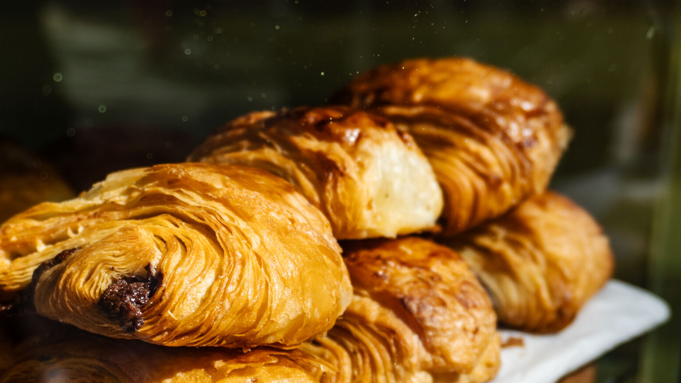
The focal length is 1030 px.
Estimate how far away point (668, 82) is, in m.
0.523
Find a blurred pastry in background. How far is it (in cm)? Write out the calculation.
Position in the image: (338, 167)
Edges: (225, 126), (441, 203)
Size in pixels = √((441 − 225)² + (203 − 126)²) = 229 px
Physical size ≈ 8.5 cm
Distance = focal length × physical size / size in pixels = 1030 × 8.5 / 229 = 38.2 cm
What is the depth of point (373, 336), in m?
0.395
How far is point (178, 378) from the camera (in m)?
0.325
